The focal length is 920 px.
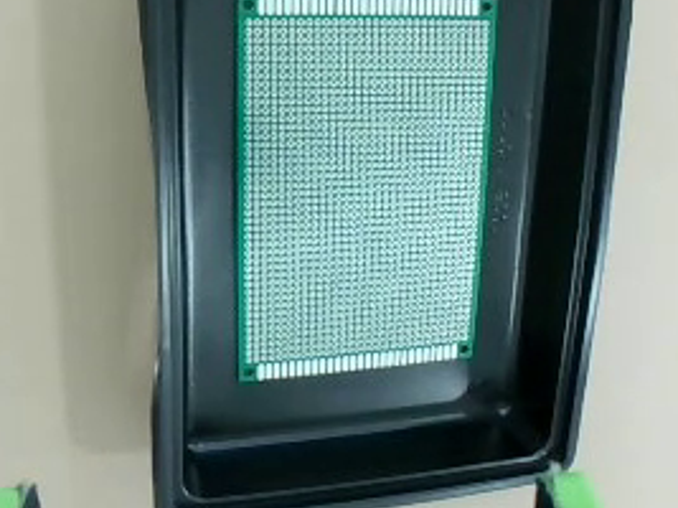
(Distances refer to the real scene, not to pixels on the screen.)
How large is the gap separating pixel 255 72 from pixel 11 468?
145 mm

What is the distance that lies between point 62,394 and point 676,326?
8.80 inches

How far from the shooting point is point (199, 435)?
284mm

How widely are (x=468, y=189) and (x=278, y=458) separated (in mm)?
103

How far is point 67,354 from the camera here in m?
0.265

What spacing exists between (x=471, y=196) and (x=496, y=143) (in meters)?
0.018

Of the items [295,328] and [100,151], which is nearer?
[100,151]

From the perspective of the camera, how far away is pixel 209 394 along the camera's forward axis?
0.280 m

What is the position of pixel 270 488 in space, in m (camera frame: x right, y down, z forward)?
(-0.020, 0.071, 0.272)

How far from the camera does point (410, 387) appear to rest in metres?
0.300

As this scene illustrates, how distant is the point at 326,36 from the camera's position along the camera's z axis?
0.253 metres

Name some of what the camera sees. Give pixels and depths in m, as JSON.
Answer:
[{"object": "tray", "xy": [168, 229], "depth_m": 0.230}]

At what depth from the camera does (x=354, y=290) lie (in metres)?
0.283

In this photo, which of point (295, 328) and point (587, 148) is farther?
point (295, 328)

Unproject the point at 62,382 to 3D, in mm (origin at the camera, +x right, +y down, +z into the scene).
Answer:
(-83, 39, 267)

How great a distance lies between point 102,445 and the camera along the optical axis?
0.913 ft

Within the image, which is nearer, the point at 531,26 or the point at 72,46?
the point at 72,46

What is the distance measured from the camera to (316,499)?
0.274 metres
